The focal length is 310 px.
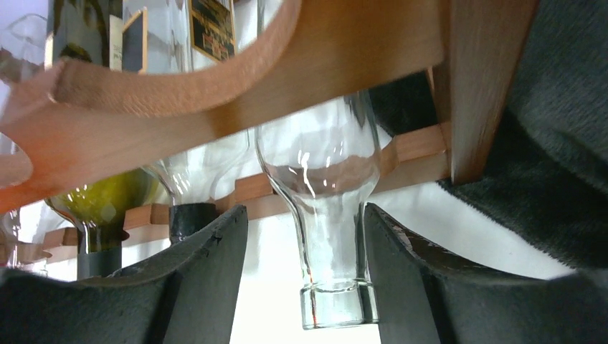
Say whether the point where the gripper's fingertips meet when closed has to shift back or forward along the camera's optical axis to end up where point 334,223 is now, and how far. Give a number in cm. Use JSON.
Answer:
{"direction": "back", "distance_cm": 1.9}

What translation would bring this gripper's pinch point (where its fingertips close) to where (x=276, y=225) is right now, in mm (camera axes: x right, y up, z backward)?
(-21, -18, -66)

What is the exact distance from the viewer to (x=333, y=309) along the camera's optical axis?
0.405 feet

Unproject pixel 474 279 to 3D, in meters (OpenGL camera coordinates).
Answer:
(0.033, -0.021, -0.061)

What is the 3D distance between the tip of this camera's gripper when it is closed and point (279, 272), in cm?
7.5

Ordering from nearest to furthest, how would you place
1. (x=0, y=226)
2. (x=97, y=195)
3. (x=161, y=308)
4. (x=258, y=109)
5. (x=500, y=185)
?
(x=161, y=308), (x=258, y=109), (x=500, y=185), (x=97, y=195), (x=0, y=226)

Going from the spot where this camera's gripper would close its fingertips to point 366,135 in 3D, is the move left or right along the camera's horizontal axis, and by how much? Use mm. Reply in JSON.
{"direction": "right", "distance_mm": 26}

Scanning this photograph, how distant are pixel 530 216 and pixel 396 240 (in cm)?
9.5

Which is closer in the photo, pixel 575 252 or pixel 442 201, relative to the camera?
pixel 575 252

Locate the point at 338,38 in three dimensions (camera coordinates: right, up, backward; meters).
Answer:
(0.006, 0.029, -0.067)

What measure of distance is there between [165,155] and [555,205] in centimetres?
17.2

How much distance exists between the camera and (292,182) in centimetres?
13.0

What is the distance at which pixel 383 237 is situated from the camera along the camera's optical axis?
111 millimetres

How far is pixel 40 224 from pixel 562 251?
41.4 centimetres

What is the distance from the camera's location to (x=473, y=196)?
166mm

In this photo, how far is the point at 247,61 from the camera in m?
0.082

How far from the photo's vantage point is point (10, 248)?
264 millimetres

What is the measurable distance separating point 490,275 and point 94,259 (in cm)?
24.9

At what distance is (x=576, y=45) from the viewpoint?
9.5cm

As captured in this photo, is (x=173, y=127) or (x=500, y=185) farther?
(x=500, y=185)

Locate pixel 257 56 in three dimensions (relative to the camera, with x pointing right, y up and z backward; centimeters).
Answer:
(-1.3, 3.0, -7.9)

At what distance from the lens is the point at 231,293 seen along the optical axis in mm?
116

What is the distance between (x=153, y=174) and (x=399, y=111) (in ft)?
0.533

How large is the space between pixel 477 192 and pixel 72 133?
0.583 ft

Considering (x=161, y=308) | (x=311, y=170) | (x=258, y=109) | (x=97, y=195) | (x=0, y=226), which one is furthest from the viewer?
(x=0, y=226)

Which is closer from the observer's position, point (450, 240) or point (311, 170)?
point (311, 170)

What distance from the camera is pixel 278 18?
0.071m
